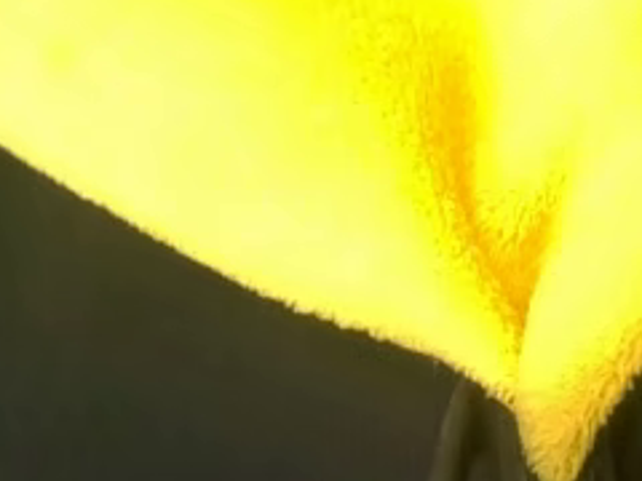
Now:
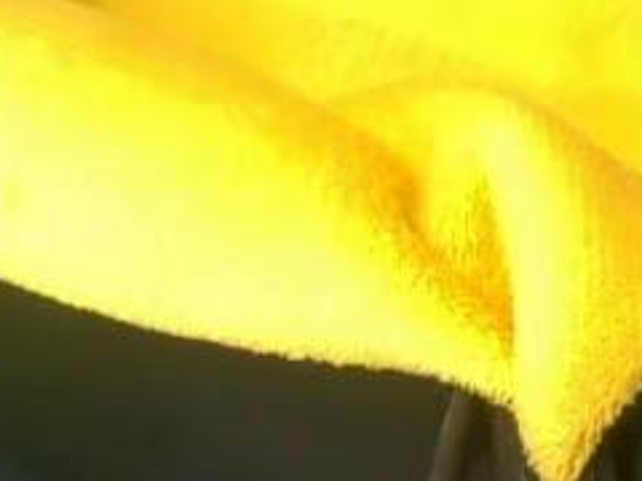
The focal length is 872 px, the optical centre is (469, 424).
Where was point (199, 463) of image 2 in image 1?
[22, 421]
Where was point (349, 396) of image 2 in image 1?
[259, 349]
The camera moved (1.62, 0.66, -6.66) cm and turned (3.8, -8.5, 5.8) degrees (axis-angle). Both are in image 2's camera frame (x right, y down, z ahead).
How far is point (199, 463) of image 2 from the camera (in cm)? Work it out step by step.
Same point in image 1: (22, 421)
Lens distortion: small
With the camera's turn undone = (22, 421) rotated by (-3.8, 8.5, -5.8) degrees = (178, 514)
Parallax in y = 514 - 463 = 51 px
Pixels from centre = 514 - 424 = 90 px
Depth = (focal length · move down - pixels from centre · move ahead) / parallax = (872 · 0.66 - 90 · (-6.66)) / 51 = (575.52 - (-599.4)) / 51 = 1174.92 / 51 = 23.0 cm
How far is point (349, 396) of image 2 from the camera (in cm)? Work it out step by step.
Same point in image 1: (259, 349)
Lens distortion: small
With the camera's turn undone = (259, 349) rotated by (-3.8, 8.5, -5.8) degrees = (389, 423)
Parallax in x = 389 - 349 = 40 px
Pixels from centre = 389 - 469 = -80 px
Depth = (focal length · move right - pixels from centre · move ahead) / parallax = (872 · 1.62 - (-80) · (-6.66)) / 40 = (1412.64 - 532.8) / 40 = 879.84 / 40 = 22.0 cm
